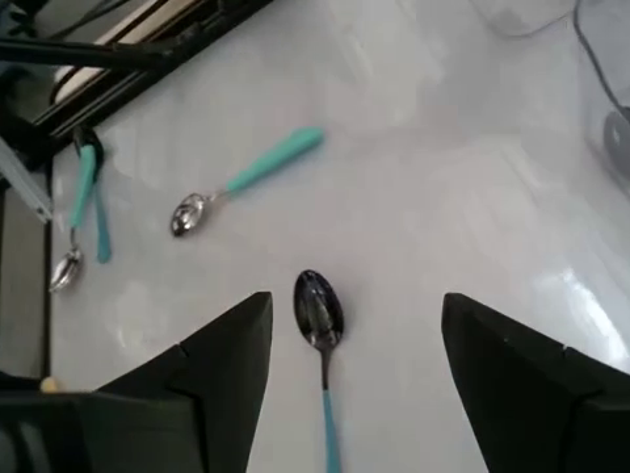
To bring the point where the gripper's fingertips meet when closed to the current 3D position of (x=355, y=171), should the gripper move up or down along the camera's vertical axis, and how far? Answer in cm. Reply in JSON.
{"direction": "up", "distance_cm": 7.8}

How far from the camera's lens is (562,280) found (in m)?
0.281

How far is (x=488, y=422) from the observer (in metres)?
0.082

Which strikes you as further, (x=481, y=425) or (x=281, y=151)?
(x=281, y=151)

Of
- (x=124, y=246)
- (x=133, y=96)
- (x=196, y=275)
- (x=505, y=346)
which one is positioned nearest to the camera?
(x=505, y=346)

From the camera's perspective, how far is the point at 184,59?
0.545 metres

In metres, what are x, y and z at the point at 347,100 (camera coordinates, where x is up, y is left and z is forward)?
(0.131, -0.031, 0.411)

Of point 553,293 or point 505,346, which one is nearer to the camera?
point 505,346

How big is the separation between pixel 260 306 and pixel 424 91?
0.335 meters

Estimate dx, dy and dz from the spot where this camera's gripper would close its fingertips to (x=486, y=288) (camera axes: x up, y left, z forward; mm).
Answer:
(-18, -111, 192)

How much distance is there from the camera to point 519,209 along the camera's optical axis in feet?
1.011

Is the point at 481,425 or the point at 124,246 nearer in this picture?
the point at 481,425

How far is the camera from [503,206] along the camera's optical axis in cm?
31.4

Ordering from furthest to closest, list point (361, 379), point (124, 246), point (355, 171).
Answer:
point (124, 246)
point (355, 171)
point (361, 379)

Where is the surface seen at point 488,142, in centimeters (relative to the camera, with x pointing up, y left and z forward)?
(7.4, -13.8, 33.5)

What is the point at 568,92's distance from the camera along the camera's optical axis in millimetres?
319

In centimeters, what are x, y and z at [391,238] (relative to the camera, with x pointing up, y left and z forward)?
(-0.2, -6.3, 34.5)

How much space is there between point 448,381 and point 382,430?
59 mm

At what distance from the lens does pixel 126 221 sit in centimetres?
49.9

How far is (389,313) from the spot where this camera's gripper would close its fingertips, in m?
0.226

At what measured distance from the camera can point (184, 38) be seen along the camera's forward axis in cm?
53.1

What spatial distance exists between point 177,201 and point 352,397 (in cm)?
28.4

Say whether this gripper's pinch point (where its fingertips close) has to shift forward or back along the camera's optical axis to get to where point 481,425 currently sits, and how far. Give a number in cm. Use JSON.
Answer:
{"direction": "back", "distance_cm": 2.3}

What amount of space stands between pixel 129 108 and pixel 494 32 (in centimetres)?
45.2

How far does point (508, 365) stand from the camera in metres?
0.075

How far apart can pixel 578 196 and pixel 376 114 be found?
0.595 ft

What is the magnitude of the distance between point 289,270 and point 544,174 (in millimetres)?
217
